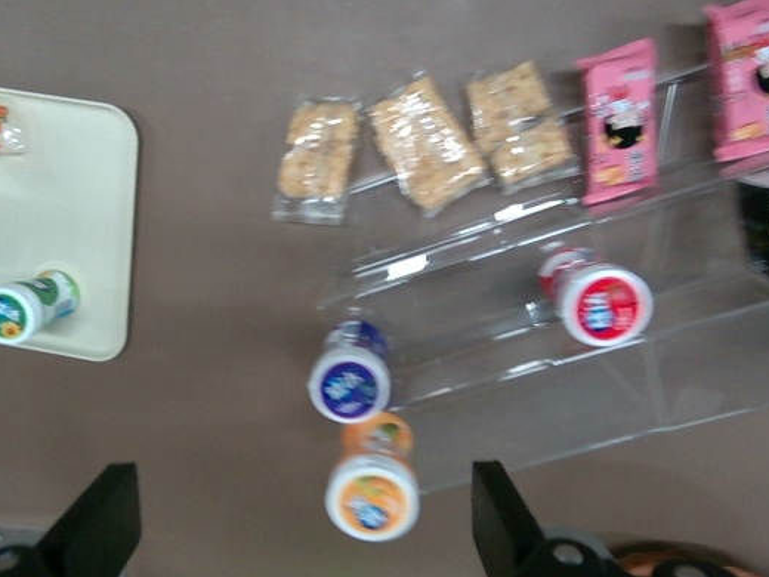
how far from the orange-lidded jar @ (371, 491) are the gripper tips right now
22.0 cm
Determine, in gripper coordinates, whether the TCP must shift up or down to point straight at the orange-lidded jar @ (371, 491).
down
